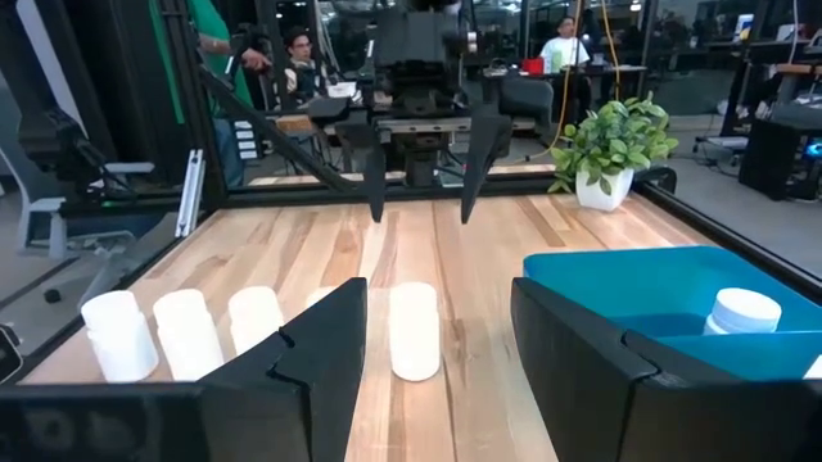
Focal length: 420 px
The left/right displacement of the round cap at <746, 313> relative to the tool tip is 218 mm right.
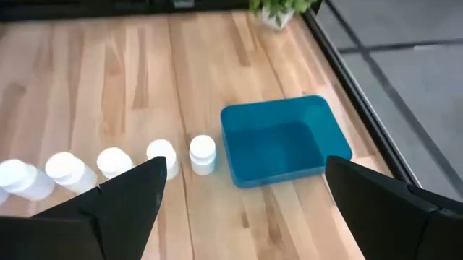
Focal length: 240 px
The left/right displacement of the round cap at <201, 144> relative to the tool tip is 53 mm left.
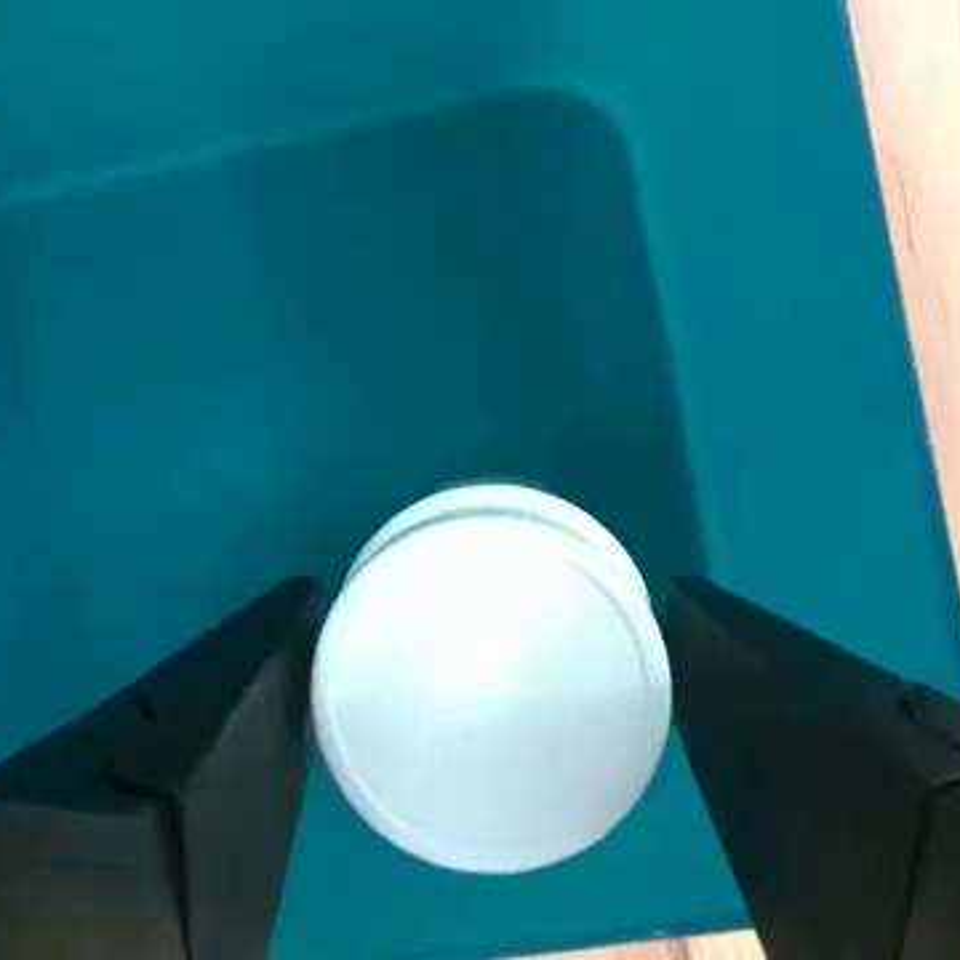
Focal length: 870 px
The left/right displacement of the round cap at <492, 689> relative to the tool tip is 4 mm left.
